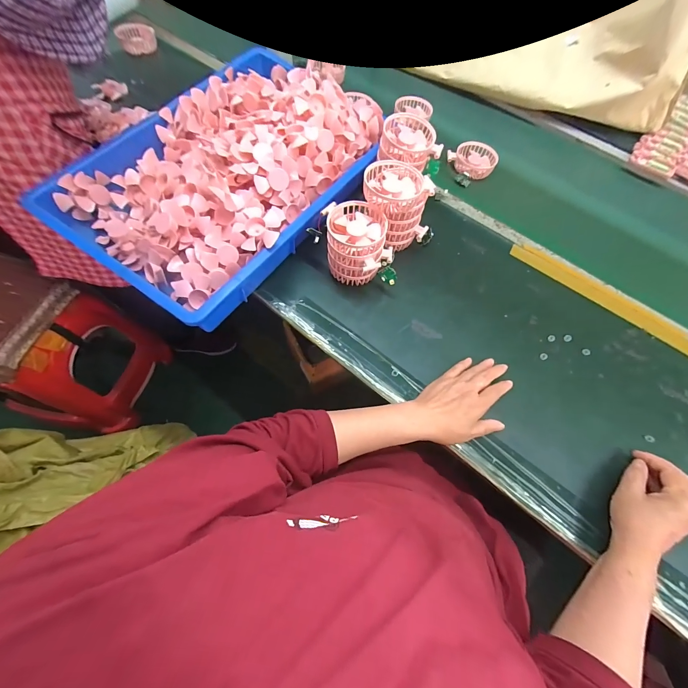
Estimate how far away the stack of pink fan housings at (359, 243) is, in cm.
50.1
